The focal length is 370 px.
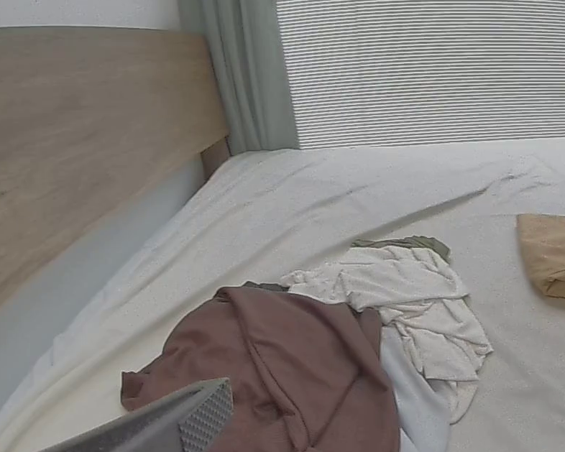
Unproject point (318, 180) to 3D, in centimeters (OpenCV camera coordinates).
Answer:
(10.1, -13.3, 107.8)

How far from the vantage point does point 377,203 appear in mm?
859

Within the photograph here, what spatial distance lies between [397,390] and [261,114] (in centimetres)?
121.0

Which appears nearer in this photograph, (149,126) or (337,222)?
(337,222)

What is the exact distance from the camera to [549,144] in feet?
3.625

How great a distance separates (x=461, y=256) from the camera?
60.1 cm

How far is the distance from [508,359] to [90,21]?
3.465 ft

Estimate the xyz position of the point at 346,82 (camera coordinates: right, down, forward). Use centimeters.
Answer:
(23.6, -57.0, 139.6)

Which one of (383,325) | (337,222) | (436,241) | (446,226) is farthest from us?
(337,222)

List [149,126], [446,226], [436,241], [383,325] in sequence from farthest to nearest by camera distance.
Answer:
[149,126]
[446,226]
[436,241]
[383,325]

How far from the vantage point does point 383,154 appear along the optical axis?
1.233 metres

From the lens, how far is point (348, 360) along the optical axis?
40.6cm

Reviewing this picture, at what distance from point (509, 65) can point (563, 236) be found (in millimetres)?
1068

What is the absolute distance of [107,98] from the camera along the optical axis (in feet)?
2.667

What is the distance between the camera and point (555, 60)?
1.171m

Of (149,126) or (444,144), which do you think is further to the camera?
(444,144)

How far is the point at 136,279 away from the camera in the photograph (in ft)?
2.341

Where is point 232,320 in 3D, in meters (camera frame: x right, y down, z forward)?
(-0.066, 0.119, 0.482)

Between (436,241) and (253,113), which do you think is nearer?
(436,241)

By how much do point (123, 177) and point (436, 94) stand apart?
116.4 centimetres

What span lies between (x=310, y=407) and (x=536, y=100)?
1539 millimetres

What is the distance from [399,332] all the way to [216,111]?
3.753ft

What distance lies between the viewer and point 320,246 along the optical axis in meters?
0.713
